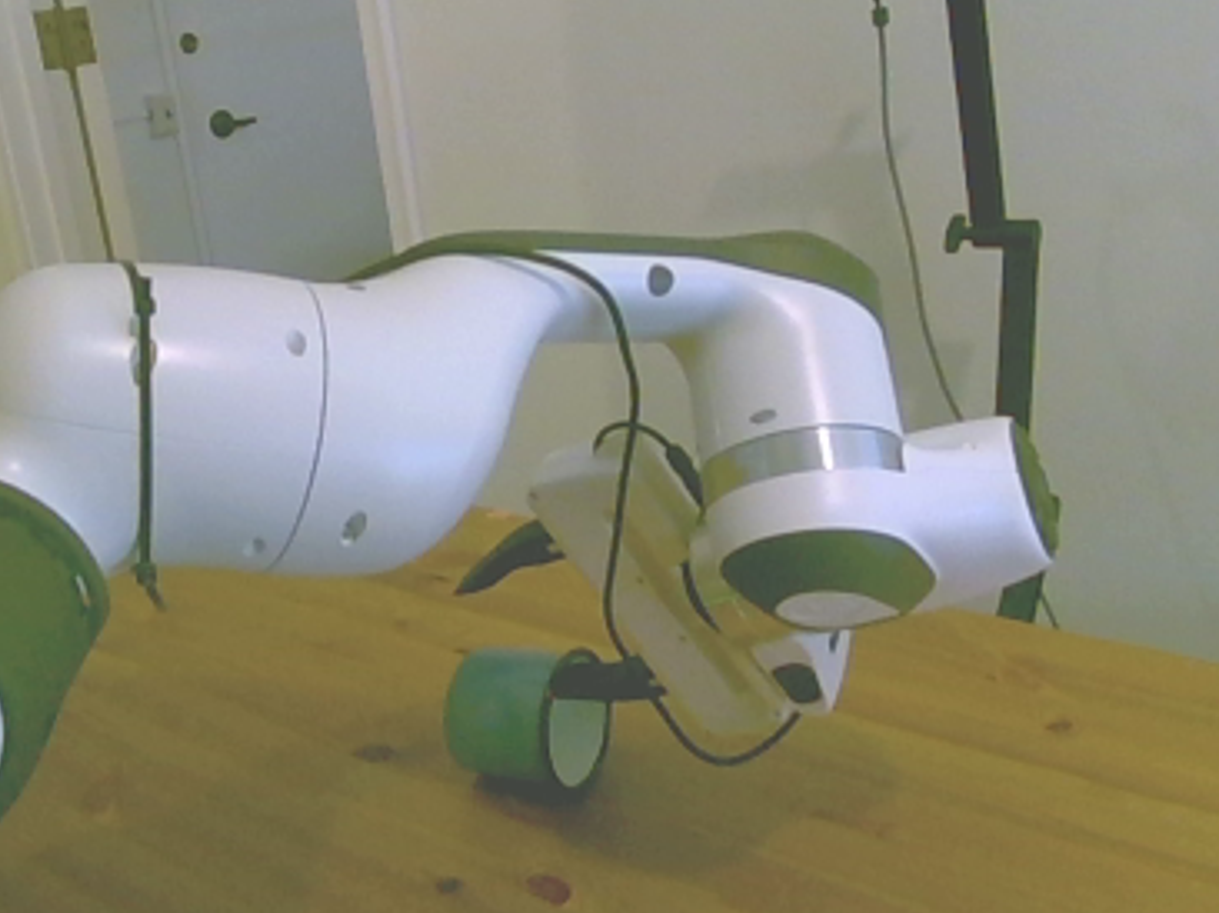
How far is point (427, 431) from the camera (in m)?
0.445
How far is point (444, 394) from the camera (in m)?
0.454
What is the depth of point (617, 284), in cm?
55.5
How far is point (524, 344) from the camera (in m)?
0.499
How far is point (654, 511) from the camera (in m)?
0.701
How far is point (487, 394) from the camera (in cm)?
46.9
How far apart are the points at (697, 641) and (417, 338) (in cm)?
35.5
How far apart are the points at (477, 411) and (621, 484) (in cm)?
25.6
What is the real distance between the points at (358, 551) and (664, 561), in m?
0.314
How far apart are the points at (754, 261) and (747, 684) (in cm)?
27.2
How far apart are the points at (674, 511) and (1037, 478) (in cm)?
18.4
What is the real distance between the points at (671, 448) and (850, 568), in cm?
15.6
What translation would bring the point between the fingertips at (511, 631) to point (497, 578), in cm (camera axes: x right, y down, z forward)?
-0.9, -4.0, -3.7
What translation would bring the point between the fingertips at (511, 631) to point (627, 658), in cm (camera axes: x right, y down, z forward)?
7.0, 0.9, -3.0
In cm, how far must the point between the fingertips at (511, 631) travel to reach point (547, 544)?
9.7
